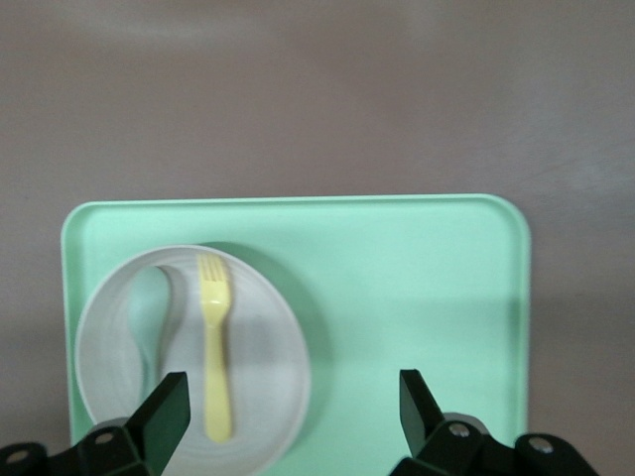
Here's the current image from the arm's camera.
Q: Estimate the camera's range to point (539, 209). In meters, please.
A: approx. 0.280 meters
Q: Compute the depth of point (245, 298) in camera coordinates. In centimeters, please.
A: approx. 31.4 centimeters
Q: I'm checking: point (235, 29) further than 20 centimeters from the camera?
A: yes
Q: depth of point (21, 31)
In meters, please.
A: approx. 0.340 meters
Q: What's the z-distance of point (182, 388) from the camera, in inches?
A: approx. 5.7 inches
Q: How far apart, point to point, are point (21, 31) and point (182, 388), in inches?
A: approx. 14.9 inches
